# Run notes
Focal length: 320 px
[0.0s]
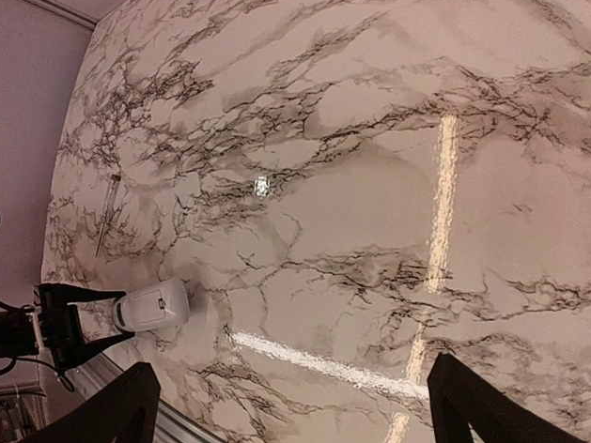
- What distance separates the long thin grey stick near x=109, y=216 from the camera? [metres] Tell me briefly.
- Maybe 0.428 m.
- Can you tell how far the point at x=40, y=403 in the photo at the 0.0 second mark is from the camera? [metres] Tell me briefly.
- About 0.627 m from the camera.
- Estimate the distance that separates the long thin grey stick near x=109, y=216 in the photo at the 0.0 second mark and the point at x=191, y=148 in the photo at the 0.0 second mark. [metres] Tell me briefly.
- About 0.195 m.
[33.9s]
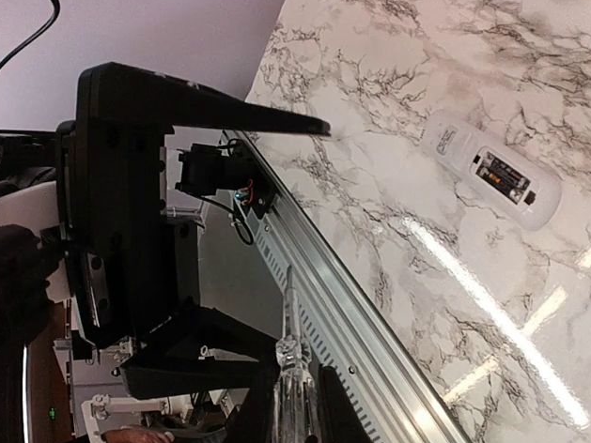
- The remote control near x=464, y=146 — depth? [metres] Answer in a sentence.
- The camera is 0.241 m from the remote control near x=464, y=146.
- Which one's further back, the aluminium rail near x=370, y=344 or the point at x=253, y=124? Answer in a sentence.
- The aluminium rail near x=370, y=344 is the farther one.
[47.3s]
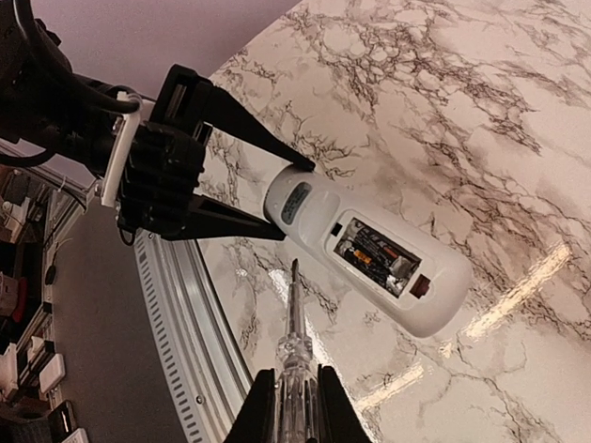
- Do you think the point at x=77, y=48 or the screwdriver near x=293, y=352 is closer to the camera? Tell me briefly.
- Closer: the screwdriver near x=293, y=352
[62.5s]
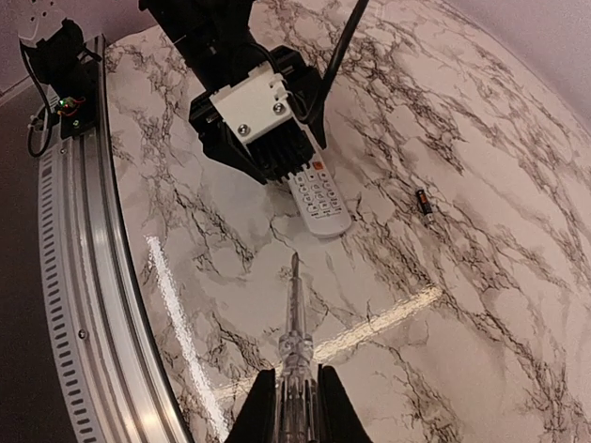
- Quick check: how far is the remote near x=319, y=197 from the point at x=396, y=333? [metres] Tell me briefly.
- approx 0.150 m
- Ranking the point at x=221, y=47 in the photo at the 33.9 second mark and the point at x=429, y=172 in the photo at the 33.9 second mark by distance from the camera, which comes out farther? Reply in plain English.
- Farther: the point at x=221, y=47 in the photo at the 33.9 second mark
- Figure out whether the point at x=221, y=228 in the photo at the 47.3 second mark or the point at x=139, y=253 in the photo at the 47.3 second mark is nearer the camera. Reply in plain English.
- The point at x=221, y=228 in the photo at the 47.3 second mark, by the look of it.
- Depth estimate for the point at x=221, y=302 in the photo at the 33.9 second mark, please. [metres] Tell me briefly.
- Maybe 0.717 m.
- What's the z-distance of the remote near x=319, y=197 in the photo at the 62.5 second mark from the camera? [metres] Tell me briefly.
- About 0.316 m from the camera.
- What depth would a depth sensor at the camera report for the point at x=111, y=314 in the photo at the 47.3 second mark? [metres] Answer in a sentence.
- It's about 0.485 m away.
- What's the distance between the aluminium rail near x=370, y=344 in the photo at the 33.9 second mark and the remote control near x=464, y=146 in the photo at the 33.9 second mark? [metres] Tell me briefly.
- 0.235 m
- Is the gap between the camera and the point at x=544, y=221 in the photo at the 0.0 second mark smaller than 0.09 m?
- nope
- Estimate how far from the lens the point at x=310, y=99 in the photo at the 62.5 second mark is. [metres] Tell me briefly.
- Looks like 0.250 m.
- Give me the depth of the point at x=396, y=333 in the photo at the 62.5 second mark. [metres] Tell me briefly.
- 0.279 m, roughly.
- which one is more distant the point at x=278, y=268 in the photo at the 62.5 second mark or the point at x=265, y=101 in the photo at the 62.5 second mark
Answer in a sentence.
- The point at x=278, y=268 in the photo at the 62.5 second mark lies farther out.
